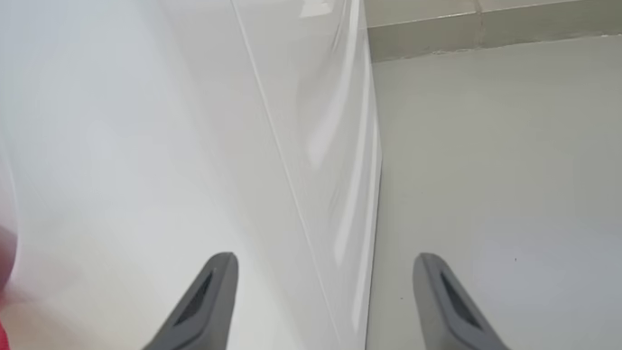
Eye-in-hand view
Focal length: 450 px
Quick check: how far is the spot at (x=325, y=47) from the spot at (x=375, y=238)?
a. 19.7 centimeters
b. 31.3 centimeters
b
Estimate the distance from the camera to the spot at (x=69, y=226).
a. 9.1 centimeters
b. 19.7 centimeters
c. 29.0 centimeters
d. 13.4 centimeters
b
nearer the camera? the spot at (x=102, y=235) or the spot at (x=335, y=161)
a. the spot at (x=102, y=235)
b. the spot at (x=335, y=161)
a
